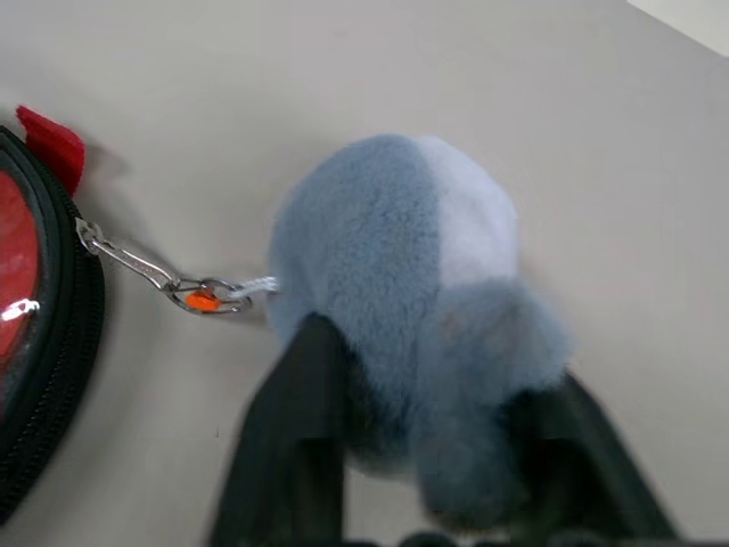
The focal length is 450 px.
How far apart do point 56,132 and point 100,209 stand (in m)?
0.031

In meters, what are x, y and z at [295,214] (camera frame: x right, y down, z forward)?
(-0.014, -0.013, 0.103)

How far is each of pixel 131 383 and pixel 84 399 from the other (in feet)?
0.046

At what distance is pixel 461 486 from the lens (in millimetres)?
62

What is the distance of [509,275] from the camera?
8.3 cm

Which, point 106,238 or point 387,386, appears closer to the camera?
point 387,386

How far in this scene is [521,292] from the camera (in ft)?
0.226

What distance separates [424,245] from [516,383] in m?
0.027

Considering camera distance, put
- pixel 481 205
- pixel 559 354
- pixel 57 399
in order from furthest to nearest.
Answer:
pixel 57 399 → pixel 481 205 → pixel 559 354

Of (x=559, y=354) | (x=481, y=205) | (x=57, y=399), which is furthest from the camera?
(x=57, y=399)

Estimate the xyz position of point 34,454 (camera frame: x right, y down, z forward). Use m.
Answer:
(-0.088, 0.050, 0.122)

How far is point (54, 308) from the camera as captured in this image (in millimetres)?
131

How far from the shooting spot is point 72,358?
0.133 metres

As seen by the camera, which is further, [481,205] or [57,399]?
[57,399]

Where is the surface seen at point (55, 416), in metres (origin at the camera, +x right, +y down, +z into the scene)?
(-0.086, 0.041, 0.128)

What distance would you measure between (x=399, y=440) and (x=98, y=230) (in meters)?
0.132

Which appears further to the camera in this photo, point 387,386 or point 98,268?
point 98,268

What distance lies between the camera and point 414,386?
0.070 m

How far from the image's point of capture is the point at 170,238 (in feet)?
0.548

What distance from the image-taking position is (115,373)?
144mm

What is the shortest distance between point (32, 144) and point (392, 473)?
0.173 meters

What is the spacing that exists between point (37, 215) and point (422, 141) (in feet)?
0.408

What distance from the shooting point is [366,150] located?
9.8cm
